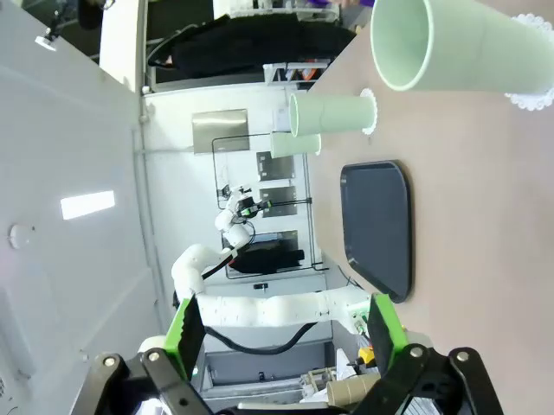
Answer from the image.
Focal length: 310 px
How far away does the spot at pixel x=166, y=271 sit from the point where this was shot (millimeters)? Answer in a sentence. Along the camera's viewing axis, the spot at pixel x=166, y=271 is 4425 millimeters out.
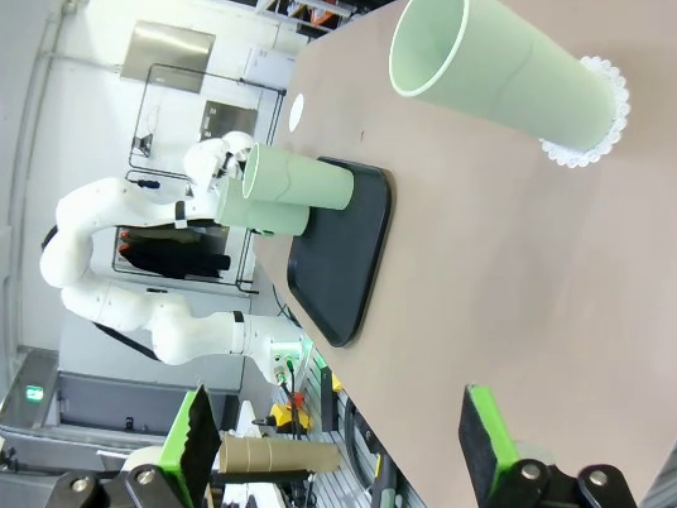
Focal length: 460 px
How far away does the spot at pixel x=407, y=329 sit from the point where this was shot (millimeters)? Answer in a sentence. Along the camera's viewing axis, the spot at pixel x=407, y=329 is 516 millimeters out.
